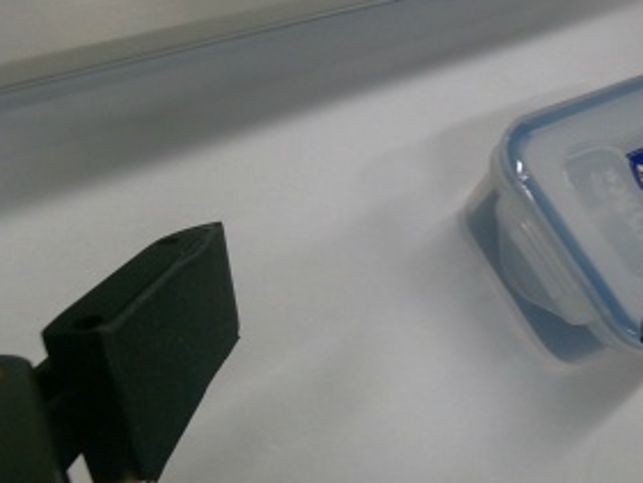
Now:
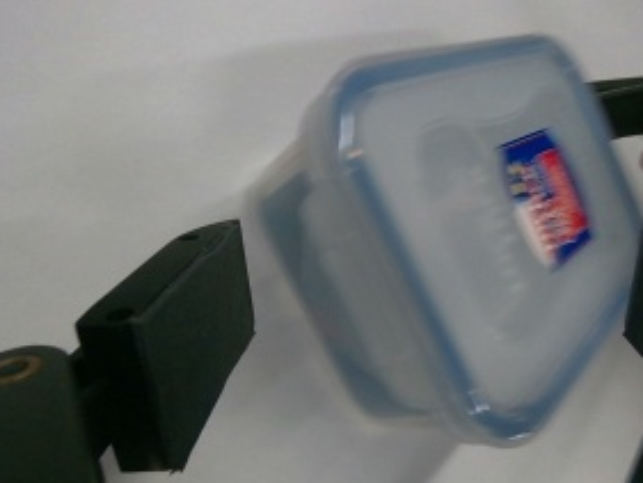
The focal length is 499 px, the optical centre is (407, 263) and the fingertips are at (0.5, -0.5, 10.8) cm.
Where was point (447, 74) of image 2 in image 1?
[583, 114]
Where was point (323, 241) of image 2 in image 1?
[509, 225]
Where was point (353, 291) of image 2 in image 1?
[533, 256]
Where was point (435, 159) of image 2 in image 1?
[579, 168]
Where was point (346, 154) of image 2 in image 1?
[519, 175]
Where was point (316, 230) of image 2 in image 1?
[505, 222]
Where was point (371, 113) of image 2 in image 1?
[531, 147]
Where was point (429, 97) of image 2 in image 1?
[570, 131]
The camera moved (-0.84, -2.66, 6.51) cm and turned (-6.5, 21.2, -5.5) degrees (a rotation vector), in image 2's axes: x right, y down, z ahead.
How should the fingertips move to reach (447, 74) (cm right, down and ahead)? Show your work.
In image 1: (583, 114)
Lens distortion: small
Without the rotation = (583, 114) rotated by (6.5, -21.2, 5.5) degrees = (410, 70)
Parallax in x = 410 - 447 = -37 px
Pixels from centre = 410 - 407 = 3 px
Depth = (focal length * move right - pixels from centre * move ahead) / parallax = (499 * (-0.84) - 3 * 6.51) / (-37) = (-419.16 - 19.53) / (-37) = -438.69 / (-37) = 11.9 cm
Right of the camera = (x - centre x) * depth / focal length = (447 - 407) * 11.9 / 499 = 1.0 cm
Down from the camera = (y - centre y) * depth / focal length = (74 - 263) * 11.9 / 499 = -4.5 cm
From the fingertips = (right, down, depth) - fingertips = (1.0, -4.5, 11.9) - (0.5, -0.5, 10.8) = (0.5, -4.0, 1.1) cm
Is that point where the fingertips would close? no
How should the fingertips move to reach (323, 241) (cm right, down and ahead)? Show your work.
In image 1: (509, 225)
Lens distortion: small
Without the rotation = (509, 225) rotated by (6.5, -21.2, 5.5) degrees = (328, 168)
Parallax in y = 168 - 241 = -73 px
Pixels from centre = 168 - 263 = -95 px
Depth = (focal length * move down - pixels from centre * move ahead) / parallax = (499 * (-2.66) - (-95) * 6.51) / (-73) = (-1327.34 - (-618.45)) / (-73) = -708.89 / (-73) = 9.7 cm
Right of the camera = (x - centre x) * depth / focal length = (323 - 407) * 9.7 / 499 = -1.6 cm
Down from the camera = (y - centre y) * depth / focal length = (241 - 263) * 9.7 / 499 = -0.4 cm
From the fingertips = (right, down, depth) - fingertips = (-1.6, -0.4, 9.7) - (0.5, -0.5, 10.8) = (-2.1, 0.1, -1.1) cm
Is that point where the fingertips would close? maybe
